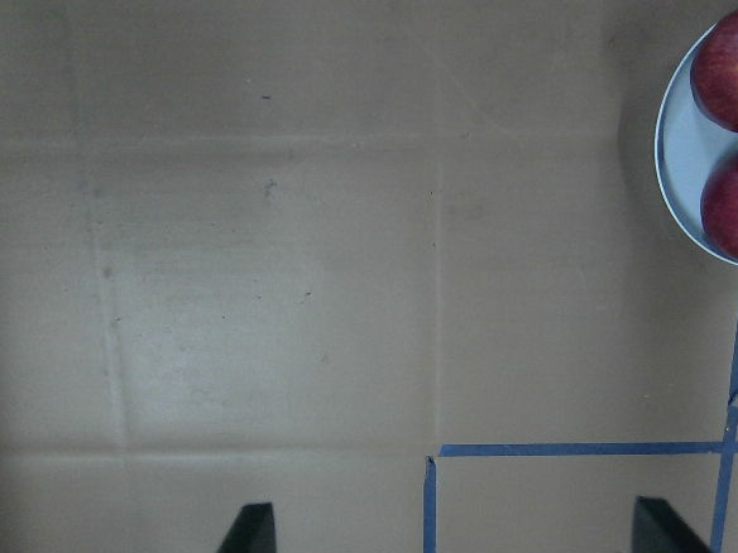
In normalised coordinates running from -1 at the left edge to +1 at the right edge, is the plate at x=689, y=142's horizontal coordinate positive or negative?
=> positive
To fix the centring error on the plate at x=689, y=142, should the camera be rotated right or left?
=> right
